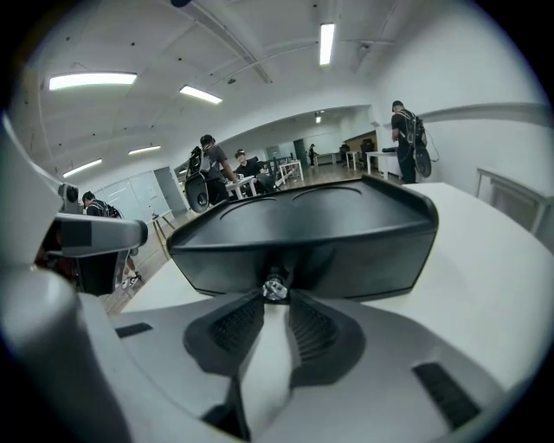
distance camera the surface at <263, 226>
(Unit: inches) 4.6 inches
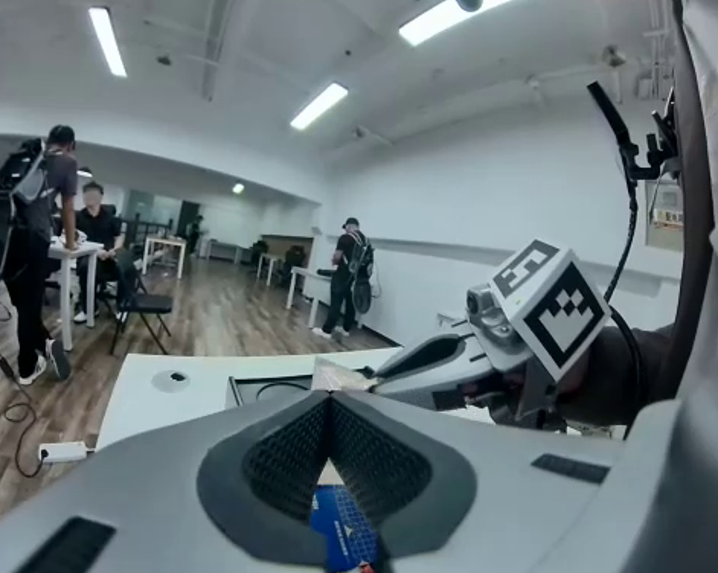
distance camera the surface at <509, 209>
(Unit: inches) 82.7 inches
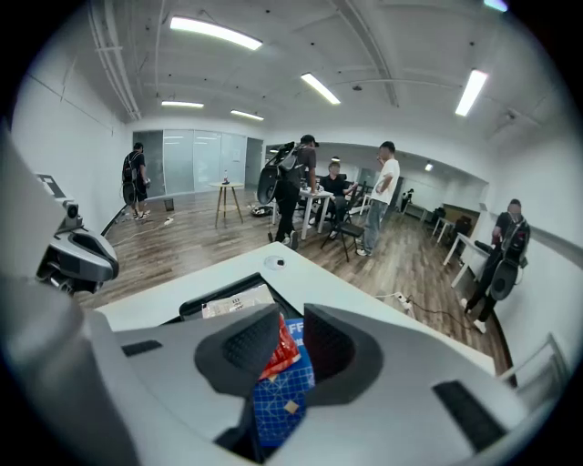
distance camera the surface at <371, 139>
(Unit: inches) 118.6 inches
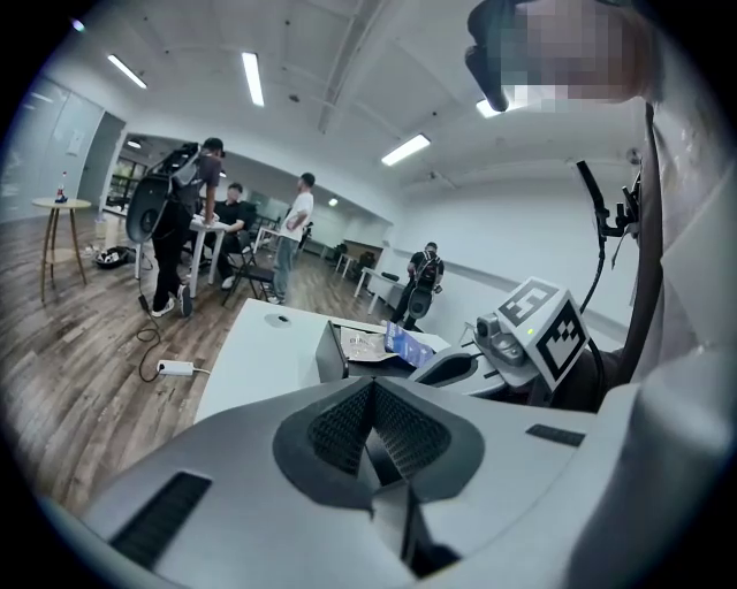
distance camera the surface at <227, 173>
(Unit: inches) 123.2 inches
